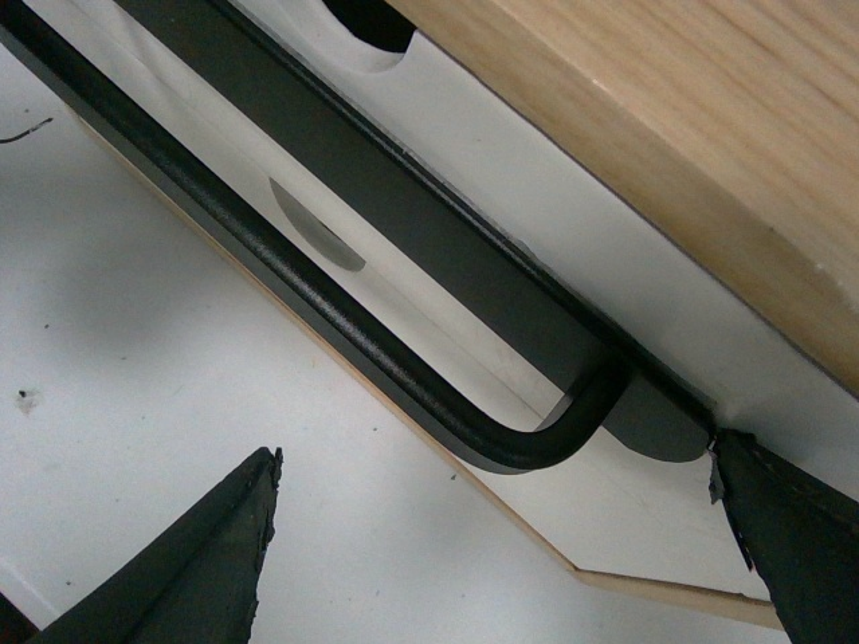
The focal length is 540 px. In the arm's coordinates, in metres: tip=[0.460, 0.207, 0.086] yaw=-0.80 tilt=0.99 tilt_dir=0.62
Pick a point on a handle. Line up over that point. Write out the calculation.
Handle: at (403, 362)
Going straight down, the gripper lands at: (471, 448)
Gap right in the picture: about -0.015 m
Gap up in the picture: about 0.012 m
Picture right, in the arm's axes = (cos(yaw), sin(yaw)) = (cos(-0.80), sin(-0.80)) = (0.697, -0.717)
Picture up, in the arm's axes = (-sin(yaw), cos(yaw)) = (0.717, 0.697)
Move = gap right * picture right + gap up * picture up = -0.015 * (0.697, -0.717) + 0.012 * (0.717, 0.697) = (-0.002, 0.019) m
New position = tip + move = (0.460, 0.207) + (-0.002, 0.019) = (0.458, 0.226) m
Distance to move = sqrt((-0.002)^2 + 0.019^2) = 0.019 m
Already lined up (within 0.02 m)? 0.019 < 0.02, so yes
